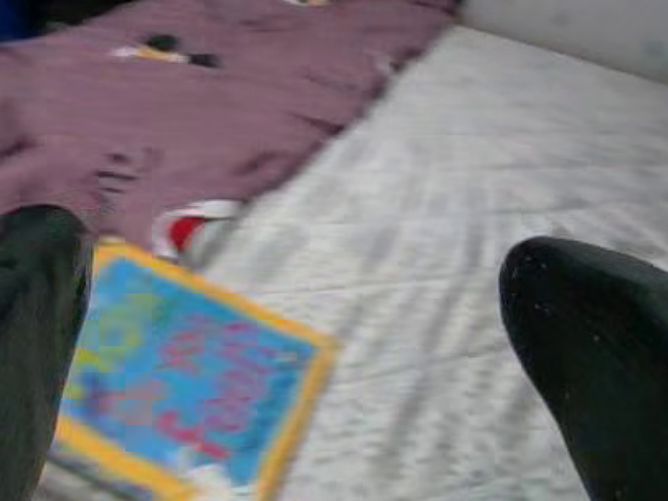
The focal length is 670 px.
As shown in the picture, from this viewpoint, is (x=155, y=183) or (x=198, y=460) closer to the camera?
(x=198, y=460)

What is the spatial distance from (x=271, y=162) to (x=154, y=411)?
13.33 inches

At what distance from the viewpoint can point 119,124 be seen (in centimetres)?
66.0

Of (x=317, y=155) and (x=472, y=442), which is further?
(x=317, y=155)

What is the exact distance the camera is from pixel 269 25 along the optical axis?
40.53 inches

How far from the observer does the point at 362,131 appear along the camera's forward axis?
839 mm

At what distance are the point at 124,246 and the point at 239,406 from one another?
6.27 inches

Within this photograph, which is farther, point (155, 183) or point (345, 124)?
point (345, 124)

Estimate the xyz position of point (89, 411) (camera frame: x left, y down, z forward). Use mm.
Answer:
(140, 93, 377)

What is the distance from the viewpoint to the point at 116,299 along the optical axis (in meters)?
0.449

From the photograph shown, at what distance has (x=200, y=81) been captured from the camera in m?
0.813

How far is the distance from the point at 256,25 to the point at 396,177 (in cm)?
41.8

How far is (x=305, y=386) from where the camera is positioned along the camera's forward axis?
17.32 inches

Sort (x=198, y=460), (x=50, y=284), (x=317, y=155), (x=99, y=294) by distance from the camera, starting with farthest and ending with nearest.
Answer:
(x=317, y=155) > (x=99, y=294) > (x=198, y=460) > (x=50, y=284)

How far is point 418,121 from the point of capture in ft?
2.970

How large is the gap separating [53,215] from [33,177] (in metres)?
0.419

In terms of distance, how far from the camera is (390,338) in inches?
20.42

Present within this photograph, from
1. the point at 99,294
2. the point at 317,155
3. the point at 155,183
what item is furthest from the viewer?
the point at 317,155

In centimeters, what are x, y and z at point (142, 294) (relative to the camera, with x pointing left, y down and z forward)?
(13.4, 3.1, 45.9)

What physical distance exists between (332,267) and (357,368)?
0.119m

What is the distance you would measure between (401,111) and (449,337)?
461 millimetres

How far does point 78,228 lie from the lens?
95mm

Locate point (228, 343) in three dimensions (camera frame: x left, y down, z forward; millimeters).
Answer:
(71, 62, 448)
